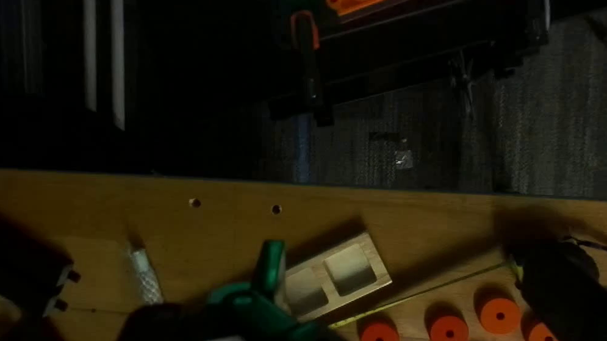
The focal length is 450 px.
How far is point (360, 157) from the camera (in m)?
1.298
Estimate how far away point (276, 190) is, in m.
0.435
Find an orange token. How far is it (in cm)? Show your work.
Location: (449, 333)
Edge pixels: (429, 333), (468, 333)
Size in the image = 468 - 429 = 39 px
Actual size ≈ 3.5 cm
Depth = focal length · actual size / size in the image = 450 · 3.5 / 39 = 40.4 cm
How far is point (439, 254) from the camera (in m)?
0.422
